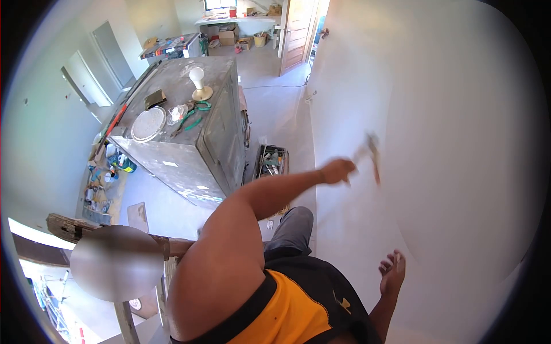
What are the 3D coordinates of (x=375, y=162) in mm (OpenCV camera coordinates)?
(288, -26, 410)

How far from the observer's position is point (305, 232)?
0.626m

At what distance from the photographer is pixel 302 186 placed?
1.259 ft

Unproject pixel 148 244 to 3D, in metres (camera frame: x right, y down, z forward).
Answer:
(-0.130, 0.079, 0.147)

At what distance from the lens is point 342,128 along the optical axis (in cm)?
182.1

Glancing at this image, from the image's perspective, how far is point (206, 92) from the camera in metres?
0.755

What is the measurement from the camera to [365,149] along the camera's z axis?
412 millimetres

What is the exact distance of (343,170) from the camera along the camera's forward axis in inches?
16.95

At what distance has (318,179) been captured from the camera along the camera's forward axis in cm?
40.1

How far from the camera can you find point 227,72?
87.1cm

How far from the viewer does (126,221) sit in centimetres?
221.9

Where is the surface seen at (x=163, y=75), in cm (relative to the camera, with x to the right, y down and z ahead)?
(-65.3, -60.7, 84.0)
